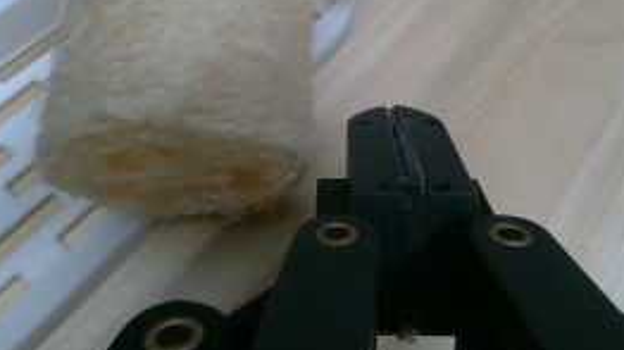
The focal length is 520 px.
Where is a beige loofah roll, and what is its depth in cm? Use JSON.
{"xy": [175, 115], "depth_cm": 7.7}
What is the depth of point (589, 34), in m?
0.155
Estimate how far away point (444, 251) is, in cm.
7.7
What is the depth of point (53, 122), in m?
0.080
